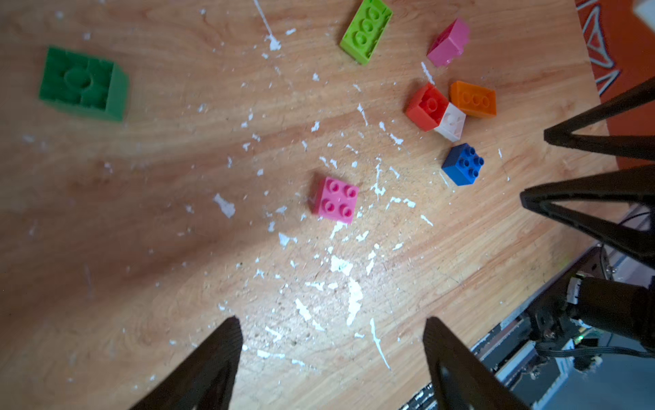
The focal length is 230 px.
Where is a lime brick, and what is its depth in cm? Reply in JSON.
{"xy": [367, 30], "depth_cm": 23.1}
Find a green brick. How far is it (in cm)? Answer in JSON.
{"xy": [84, 83], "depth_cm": 14.3}
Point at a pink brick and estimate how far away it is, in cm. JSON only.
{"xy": [336, 199], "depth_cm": 19.4}
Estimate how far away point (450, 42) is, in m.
0.242
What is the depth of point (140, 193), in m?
0.163
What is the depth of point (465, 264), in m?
0.265
